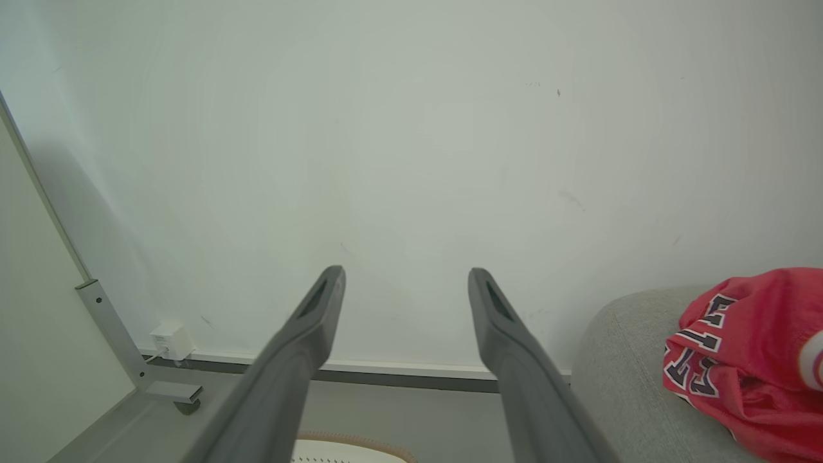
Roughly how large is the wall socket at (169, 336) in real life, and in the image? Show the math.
Actual size ≈ 11.8 cm
Opposite edges: (163, 323), (181, 359)
Size in the image = √((181 - 163)² + (359 - 323)²) = 40 px
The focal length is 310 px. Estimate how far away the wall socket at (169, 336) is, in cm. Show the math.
Distance from the camera = focal length · actual size / size in the image = 310 · 11.8 / 40 = 91.5 cm
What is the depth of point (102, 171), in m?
0.73
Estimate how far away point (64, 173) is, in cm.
76.7
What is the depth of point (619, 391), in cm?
32.4
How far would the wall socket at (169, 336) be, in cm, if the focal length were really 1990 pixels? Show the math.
Distance from the camera = focal length · actual size / size in the image = 1990 · 11.8 / 40 = 587.0 cm
